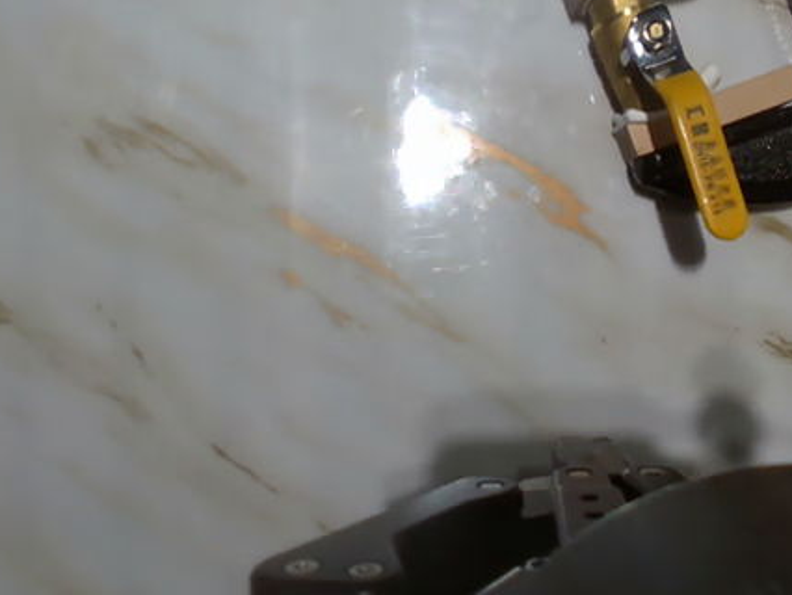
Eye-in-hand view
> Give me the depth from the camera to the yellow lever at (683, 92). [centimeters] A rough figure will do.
Looks like 33cm.
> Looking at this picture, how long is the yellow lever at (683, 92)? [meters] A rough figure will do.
Estimated 0.07m.
